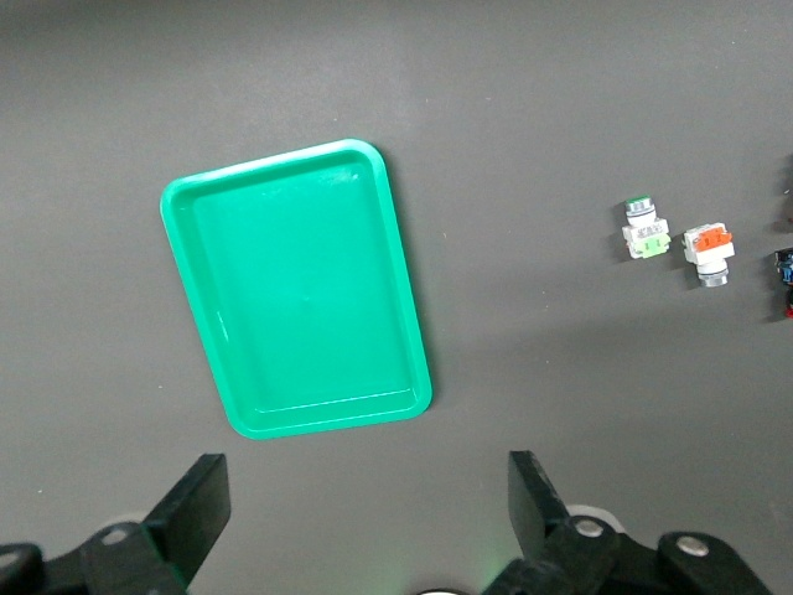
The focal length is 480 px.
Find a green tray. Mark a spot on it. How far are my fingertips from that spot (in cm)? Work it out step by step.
Where the fingertips would meet: pixel (370, 484), depth ~ 16.4 cm
Green tray: pixel (288, 247), depth ~ 56.9 cm
Ahead = object depth - fingertip depth = 56.9 - 16.4 = 40.5 cm
Right of the fingertips ~ -12.2 cm
Down from the fingertips ~ -12.8 cm
Total distance = sqrt(ahead**2 + right**2 + down**2) = sqrt(40.5**2 + (-12.2)**2 + (-12.8)**2) = 44.2 cm
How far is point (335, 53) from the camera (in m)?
0.510
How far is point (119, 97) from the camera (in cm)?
54.2
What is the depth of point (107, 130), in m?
0.553
